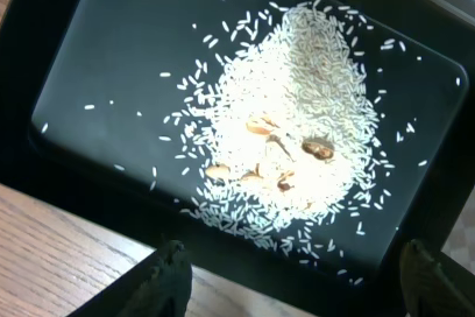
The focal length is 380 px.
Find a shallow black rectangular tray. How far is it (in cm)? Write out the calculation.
Position in the image: (19, 159)
Edges: (12, 1), (468, 193)
Size in the image = sqrt((468 - 12)^2 + (193 - 1)^2) = 495 px
Actual size ≈ 27.4 cm
Distance = focal length * actual size / size in the image = 380 * 27.4 / 495 = 21.0 cm
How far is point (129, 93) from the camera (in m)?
0.239
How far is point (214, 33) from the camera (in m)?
0.238
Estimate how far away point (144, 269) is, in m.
0.075
